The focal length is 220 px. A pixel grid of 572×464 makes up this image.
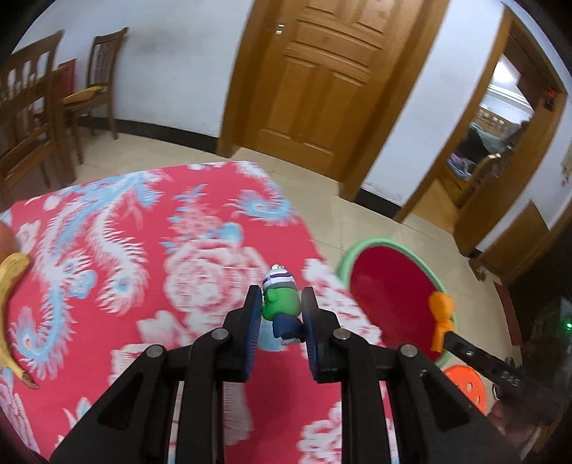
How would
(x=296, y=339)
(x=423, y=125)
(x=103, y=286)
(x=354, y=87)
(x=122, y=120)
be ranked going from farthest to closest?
(x=122, y=120) → (x=354, y=87) → (x=423, y=125) → (x=103, y=286) → (x=296, y=339)

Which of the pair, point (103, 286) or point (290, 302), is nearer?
point (290, 302)

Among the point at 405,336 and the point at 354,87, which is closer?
the point at 405,336

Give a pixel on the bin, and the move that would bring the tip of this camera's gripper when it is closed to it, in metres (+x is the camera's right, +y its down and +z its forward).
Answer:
(360,246), offset (0.120, -0.020, 0.201)

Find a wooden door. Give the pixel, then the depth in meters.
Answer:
(321,78), 1.100 meters

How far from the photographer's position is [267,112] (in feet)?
4.357

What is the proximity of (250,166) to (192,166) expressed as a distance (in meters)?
0.103

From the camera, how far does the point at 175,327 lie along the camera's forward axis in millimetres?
168

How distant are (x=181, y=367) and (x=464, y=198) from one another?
335.7 cm

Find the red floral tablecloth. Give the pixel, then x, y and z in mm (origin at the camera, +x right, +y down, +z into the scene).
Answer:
(143, 250), at (-156, 15, 207)

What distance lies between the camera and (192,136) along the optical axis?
1.315m

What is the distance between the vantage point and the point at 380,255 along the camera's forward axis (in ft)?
1.238

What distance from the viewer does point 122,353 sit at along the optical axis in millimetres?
132

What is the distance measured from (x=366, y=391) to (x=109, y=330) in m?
0.208

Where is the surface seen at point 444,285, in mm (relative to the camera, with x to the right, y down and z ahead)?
(1098, 333, 1192)

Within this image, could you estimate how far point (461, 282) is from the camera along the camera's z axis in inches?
50.39

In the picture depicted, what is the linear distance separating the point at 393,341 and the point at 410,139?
3.792ft

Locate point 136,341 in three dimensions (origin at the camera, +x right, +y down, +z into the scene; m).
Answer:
(-0.130, 0.092, 0.145)

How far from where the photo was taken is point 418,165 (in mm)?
1162

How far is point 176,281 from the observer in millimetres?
198

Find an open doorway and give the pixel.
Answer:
(501,124)
